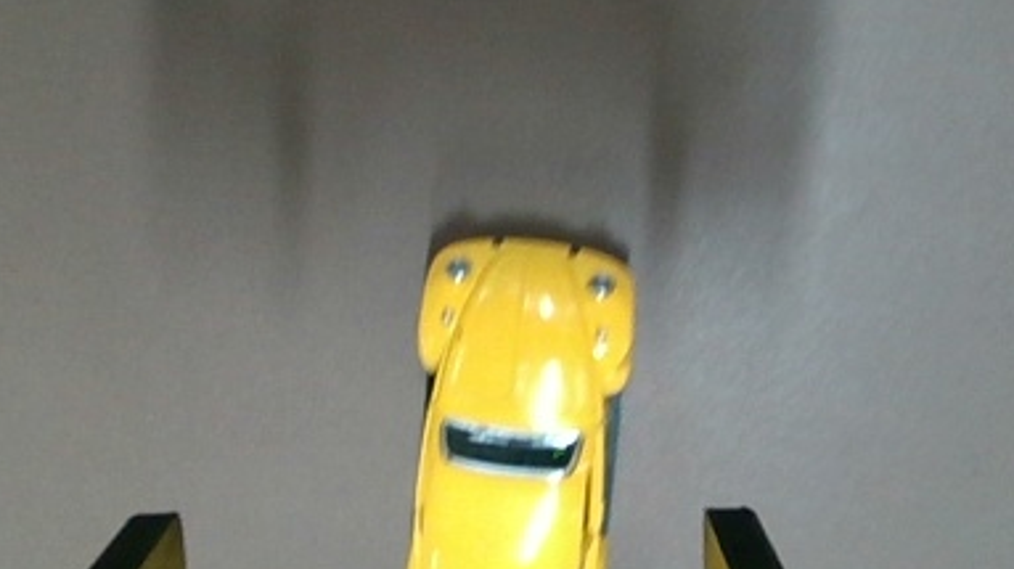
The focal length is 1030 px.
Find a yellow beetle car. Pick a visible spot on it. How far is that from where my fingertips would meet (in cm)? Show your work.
Where the fingertips would meet: pixel (447, 535), depth ~ 16.4 cm
Yellow beetle car: pixel (517, 451), depth ~ 20.2 cm
Forward = object depth - fingertip depth = 20.2 - 16.4 = 3.8 cm
Right of the fingertips ~ 1.1 cm
Down from the fingertips ~ -0.3 cm
Straight-line distance = sqrt(forward**2 + right**2 + down**2) = sqrt(3.8**2 + 1.1**2 + (-0.3)**2) = 4.0 cm
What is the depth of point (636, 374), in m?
0.24
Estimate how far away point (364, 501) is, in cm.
25.3
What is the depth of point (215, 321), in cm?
24.6
